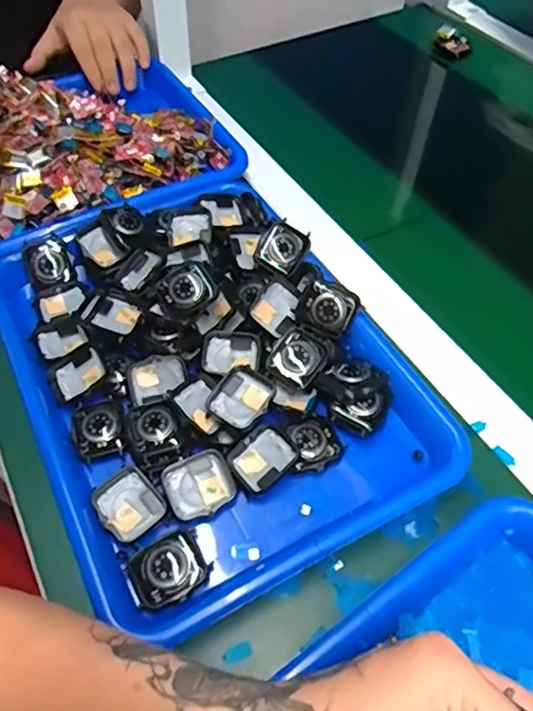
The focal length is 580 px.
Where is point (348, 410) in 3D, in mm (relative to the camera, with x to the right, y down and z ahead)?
(55, 37, 400)

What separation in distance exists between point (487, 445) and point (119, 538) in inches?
10.01

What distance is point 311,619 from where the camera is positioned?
1.148 ft

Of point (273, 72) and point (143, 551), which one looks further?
point (273, 72)

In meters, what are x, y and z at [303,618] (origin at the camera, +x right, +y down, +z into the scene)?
(0.021, 0.155, 0.351)

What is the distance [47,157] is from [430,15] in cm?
63.6

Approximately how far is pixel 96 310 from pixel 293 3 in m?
1.212

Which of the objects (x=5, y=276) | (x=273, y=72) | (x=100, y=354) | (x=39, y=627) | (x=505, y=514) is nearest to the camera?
(x=39, y=627)

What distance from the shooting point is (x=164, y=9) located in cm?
61.0

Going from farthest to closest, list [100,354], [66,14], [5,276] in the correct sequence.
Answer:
[66,14]
[5,276]
[100,354]

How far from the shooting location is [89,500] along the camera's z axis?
368 mm

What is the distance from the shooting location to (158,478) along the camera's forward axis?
377 mm

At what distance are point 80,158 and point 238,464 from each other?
0.317 metres

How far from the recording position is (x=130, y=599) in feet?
1.129

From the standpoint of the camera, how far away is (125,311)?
0.445 meters

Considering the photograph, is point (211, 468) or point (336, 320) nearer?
point (211, 468)

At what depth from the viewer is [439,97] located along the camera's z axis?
36.13 inches

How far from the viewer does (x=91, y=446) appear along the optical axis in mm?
390

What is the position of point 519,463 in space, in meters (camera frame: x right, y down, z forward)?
(0.169, 0.072, 0.402)

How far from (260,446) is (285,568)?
0.085 meters

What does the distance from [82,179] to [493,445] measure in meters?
0.401

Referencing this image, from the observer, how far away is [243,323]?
436mm

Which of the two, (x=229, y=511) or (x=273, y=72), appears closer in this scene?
(x=229, y=511)
